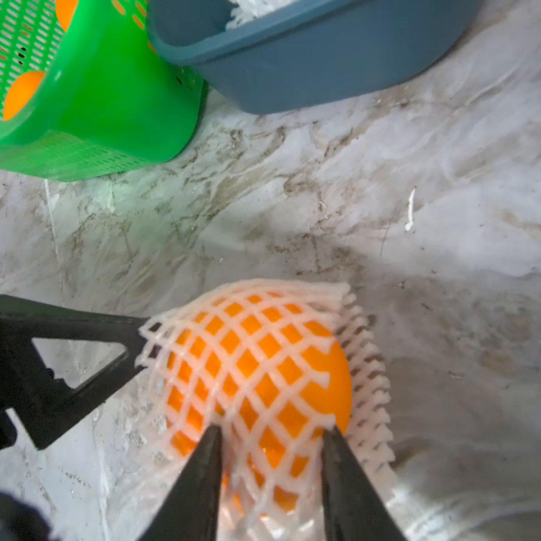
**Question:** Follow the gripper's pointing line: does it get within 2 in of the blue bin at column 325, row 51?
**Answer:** no

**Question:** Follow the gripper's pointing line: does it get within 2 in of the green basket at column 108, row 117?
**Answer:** no

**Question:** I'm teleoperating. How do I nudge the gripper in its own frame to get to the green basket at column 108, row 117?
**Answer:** left: 9.5 cm, up: 8.3 cm, forward: 12.7 cm

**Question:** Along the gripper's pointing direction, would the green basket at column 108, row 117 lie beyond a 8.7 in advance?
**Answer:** no

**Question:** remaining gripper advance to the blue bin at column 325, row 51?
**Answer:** 9.2 cm

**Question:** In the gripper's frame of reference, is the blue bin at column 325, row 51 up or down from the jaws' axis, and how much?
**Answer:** up: 10.7 cm

